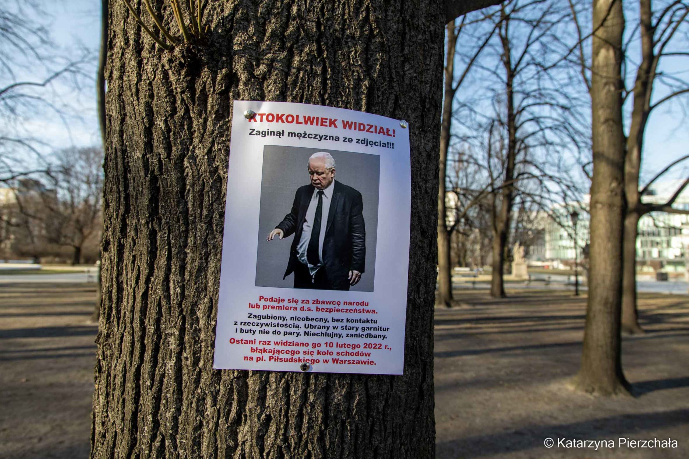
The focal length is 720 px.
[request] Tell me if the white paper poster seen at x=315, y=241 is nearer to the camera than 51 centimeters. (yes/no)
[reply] No.
